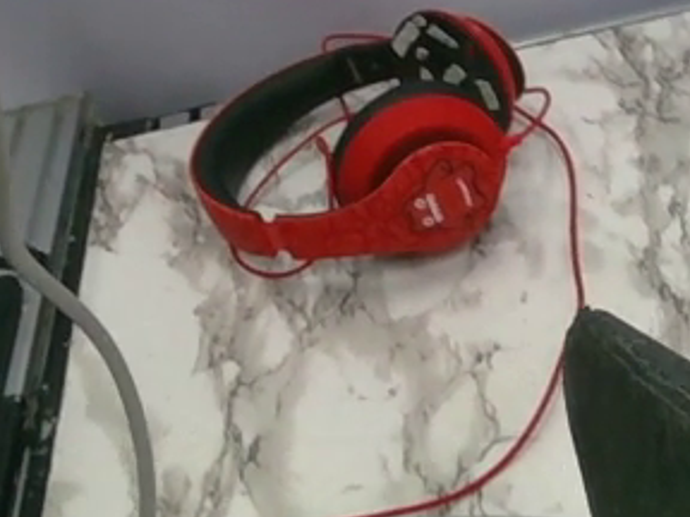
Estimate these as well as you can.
Identify whichever of the surface at [94, 211] and the surface at [494, 180] lies farther from the camera. Answer: surface at [94, 211]
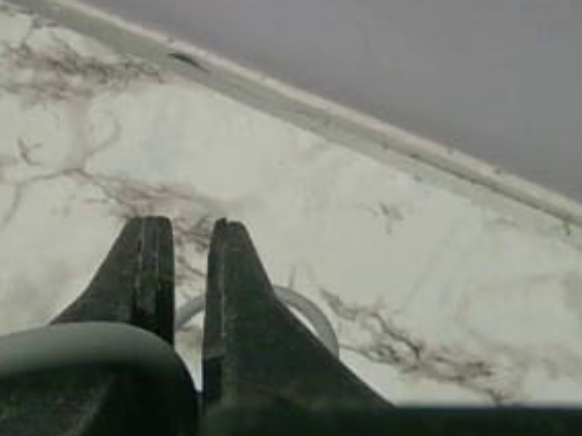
Identify whichever of the surface at [424, 309] and the surface at [354, 128] lies farther from the camera. Answer: surface at [354, 128]
